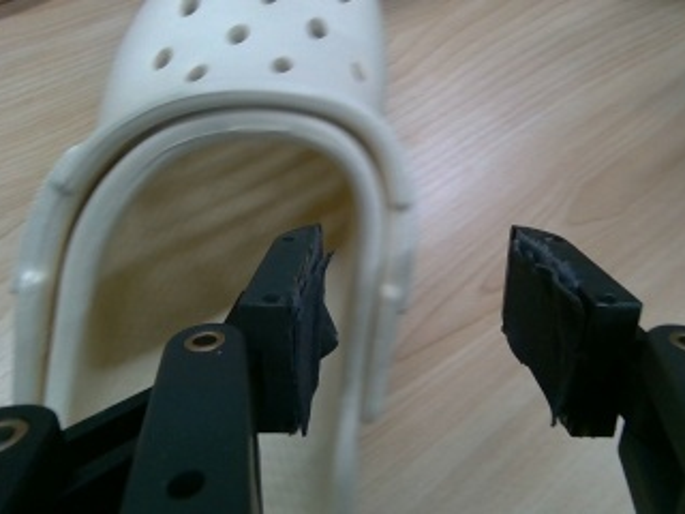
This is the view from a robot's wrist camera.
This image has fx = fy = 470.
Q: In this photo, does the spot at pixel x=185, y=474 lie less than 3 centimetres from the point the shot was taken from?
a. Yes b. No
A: b
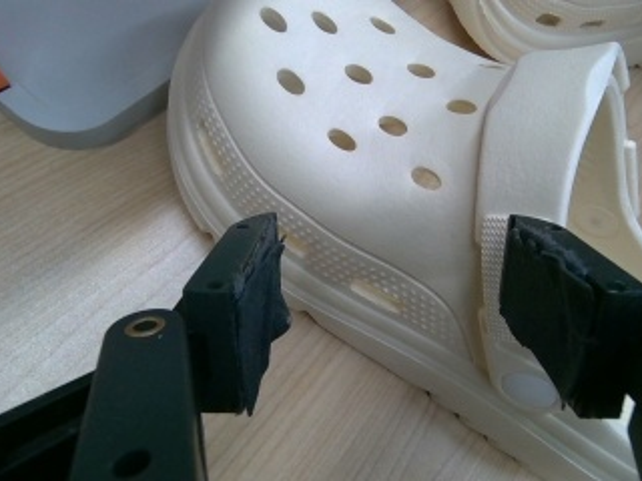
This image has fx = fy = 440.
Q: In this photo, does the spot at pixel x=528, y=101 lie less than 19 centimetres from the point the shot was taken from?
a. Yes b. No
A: a
